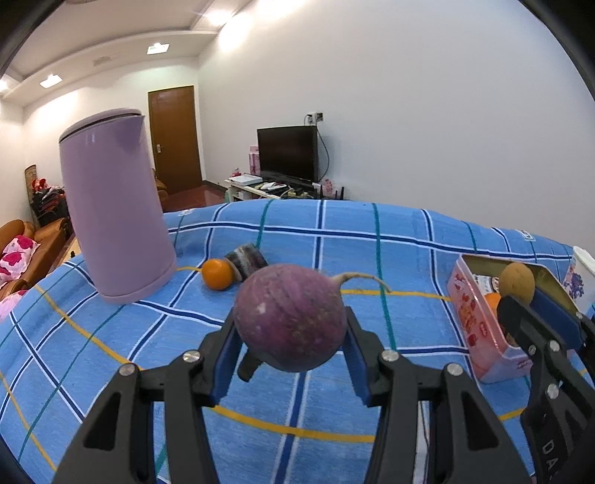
Any idea how wide the loose orange at (x=218, y=274) is? In meters, please. Tell me briefly. Answer: 0.038 m
In this picture, how far from the camera is the loose orange at (x=218, y=274)? In meters, please. Tell me briefly. Answer: Approximately 0.246 m.
